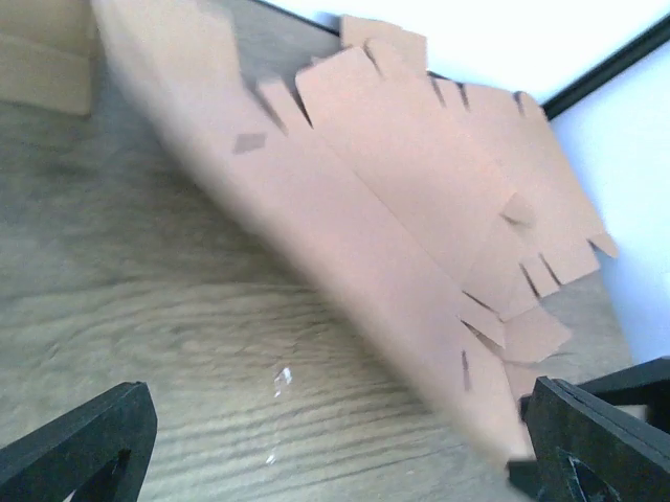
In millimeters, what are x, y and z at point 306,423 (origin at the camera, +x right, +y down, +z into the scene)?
(-26, 135, 327)

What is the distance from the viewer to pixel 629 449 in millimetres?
68

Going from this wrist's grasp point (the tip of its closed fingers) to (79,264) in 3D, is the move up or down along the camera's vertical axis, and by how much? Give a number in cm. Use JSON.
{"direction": "up", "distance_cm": 2.8}

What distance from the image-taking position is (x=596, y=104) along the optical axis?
78.2 cm

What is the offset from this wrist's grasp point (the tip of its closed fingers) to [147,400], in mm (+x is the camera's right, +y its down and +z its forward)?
(-46, 0, 2)

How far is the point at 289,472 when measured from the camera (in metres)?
0.305

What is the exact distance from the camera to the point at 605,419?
0.243 ft

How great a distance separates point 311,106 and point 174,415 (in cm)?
35.3

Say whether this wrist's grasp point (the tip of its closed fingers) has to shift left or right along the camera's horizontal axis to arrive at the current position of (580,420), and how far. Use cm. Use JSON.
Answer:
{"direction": "right", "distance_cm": 4.7}

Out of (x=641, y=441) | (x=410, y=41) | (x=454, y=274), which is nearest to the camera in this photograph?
(x=641, y=441)

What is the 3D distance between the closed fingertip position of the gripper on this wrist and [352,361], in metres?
0.285

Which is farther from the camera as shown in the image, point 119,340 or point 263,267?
point 263,267

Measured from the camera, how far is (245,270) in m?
0.352

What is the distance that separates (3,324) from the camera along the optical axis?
24.9 centimetres

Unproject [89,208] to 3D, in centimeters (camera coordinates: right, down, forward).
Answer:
(-18.6, -3.4, 30.2)

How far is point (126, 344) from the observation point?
0.919 ft

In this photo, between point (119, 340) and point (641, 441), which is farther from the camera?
point (119, 340)

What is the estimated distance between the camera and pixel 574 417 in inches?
3.27

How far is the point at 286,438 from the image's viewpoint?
31.4 centimetres

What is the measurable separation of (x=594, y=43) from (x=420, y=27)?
0.336 metres

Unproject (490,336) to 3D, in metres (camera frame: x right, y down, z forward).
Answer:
(0.176, 0.095, 0.476)

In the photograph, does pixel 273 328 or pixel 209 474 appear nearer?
pixel 209 474

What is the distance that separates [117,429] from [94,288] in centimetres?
23.3

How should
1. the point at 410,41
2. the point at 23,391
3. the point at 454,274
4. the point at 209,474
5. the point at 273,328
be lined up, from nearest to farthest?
1. the point at 23,391
2. the point at 209,474
3. the point at 273,328
4. the point at 454,274
5. the point at 410,41

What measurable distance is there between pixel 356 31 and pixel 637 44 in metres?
0.531

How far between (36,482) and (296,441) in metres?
0.276

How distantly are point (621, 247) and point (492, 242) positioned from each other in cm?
34.0
